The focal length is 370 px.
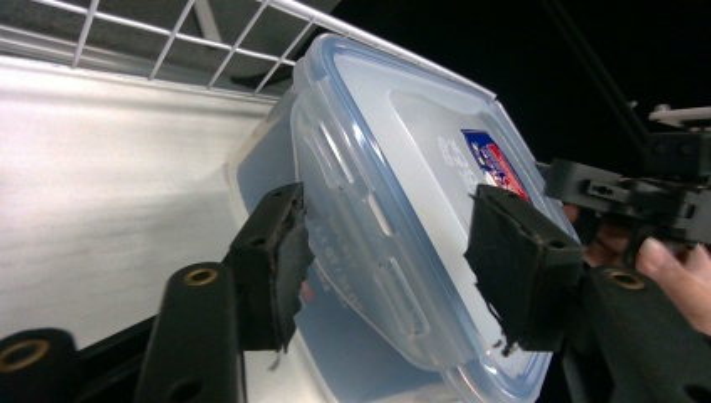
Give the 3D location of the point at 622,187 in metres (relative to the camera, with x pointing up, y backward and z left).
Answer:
(0.009, -0.216, -0.160)

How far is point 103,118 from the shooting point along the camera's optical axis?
32.2 centimetres

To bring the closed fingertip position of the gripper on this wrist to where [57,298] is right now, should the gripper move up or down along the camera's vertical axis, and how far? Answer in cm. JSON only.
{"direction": "down", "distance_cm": 5.6}

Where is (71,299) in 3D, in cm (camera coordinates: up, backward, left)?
(-6.6, -24.3, 19.1)

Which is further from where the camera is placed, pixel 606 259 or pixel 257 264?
pixel 606 259

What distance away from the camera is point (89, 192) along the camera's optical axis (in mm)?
287

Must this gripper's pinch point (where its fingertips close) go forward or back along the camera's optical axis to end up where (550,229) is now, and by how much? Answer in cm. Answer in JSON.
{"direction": "back", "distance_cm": 3.1}

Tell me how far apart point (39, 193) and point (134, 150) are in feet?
0.276

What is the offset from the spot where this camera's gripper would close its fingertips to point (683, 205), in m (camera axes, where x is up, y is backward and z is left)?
(0.005, -0.087, -0.173)

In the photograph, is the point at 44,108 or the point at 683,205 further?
the point at 44,108

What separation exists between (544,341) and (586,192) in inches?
6.59

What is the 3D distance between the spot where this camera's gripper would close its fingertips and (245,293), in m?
0.049

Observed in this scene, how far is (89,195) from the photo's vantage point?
0.938 ft

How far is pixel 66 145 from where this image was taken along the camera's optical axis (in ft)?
0.954

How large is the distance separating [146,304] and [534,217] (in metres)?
0.283

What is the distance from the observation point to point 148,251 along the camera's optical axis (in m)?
0.294

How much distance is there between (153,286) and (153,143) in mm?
142

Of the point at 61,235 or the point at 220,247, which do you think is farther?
the point at 220,247

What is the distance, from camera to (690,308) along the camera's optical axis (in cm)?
22.7

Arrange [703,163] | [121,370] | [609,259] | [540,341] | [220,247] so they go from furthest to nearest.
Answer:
[220,247], [609,259], [703,163], [540,341], [121,370]

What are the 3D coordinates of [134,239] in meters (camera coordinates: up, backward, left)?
(-0.030, -0.291, 0.178)

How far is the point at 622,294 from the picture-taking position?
0.214 ft

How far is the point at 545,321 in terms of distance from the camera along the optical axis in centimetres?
8.1

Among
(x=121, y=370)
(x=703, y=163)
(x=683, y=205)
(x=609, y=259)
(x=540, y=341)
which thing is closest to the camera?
(x=121, y=370)

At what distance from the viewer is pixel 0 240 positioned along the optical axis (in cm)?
23.5

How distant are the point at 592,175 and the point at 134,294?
32.3cm

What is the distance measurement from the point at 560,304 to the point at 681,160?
25.2 cm
